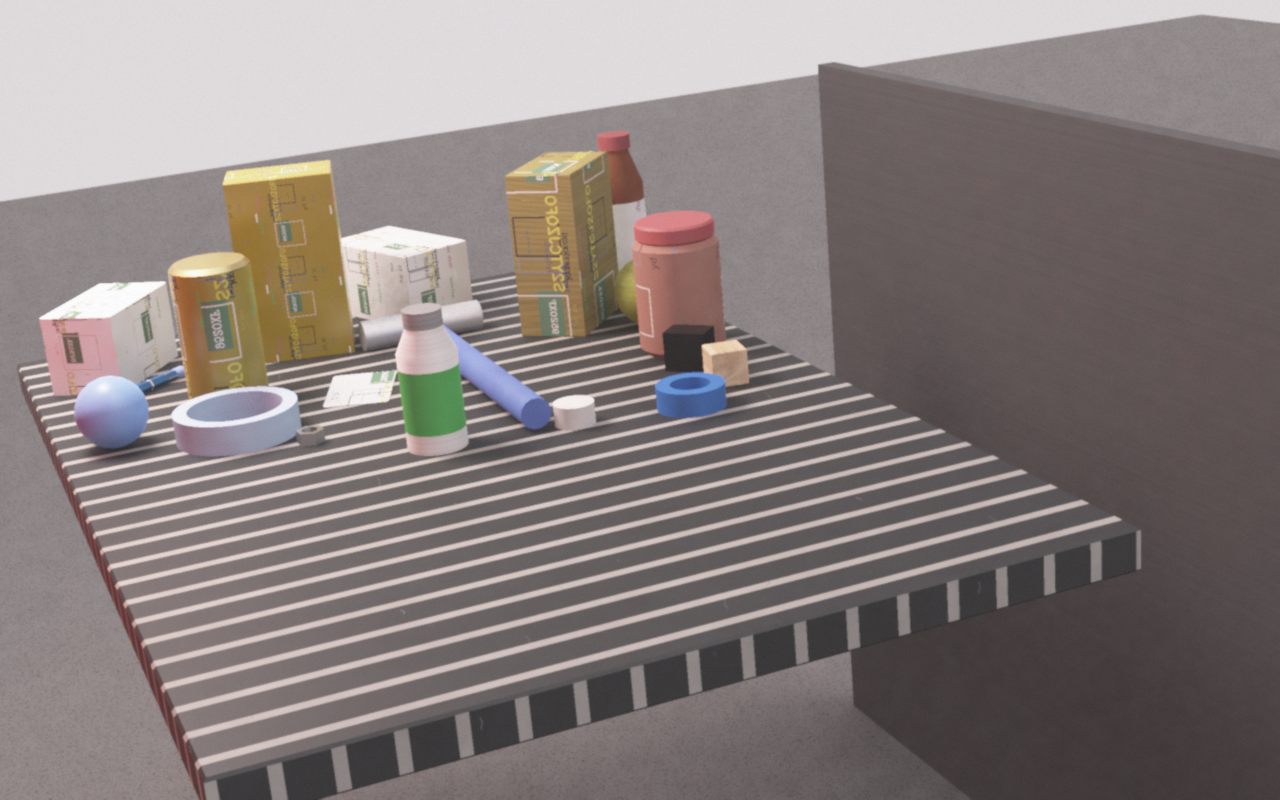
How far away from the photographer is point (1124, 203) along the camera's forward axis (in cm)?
158.5

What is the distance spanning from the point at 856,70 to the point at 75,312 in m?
0.83

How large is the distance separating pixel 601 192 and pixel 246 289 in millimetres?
346

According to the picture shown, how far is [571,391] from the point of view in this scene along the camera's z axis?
154.2 cm

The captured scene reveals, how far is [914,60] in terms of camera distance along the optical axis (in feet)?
22.87

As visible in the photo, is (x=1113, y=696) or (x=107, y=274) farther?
(x=107, y=274)

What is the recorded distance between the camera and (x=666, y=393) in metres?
1.46

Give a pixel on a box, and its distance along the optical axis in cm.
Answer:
[404, 271], 174.0 cm

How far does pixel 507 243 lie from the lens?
4726 mm

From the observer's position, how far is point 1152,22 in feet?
24.18

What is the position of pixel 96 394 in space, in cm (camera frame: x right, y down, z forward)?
(-42.1, -0.4, 147.4)

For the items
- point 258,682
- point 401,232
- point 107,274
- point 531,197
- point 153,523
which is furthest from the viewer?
point 107,274

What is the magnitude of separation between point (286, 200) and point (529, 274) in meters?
0.22

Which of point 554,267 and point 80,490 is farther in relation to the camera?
point 554,267

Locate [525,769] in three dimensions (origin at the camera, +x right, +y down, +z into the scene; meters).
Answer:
(-0.132, 0.425, 2.188)

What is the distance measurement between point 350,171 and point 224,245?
920 mm

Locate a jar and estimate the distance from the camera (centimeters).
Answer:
(676, 276), 157.2 centimeters

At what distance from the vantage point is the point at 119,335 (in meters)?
1.64

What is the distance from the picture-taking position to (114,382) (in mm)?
1484
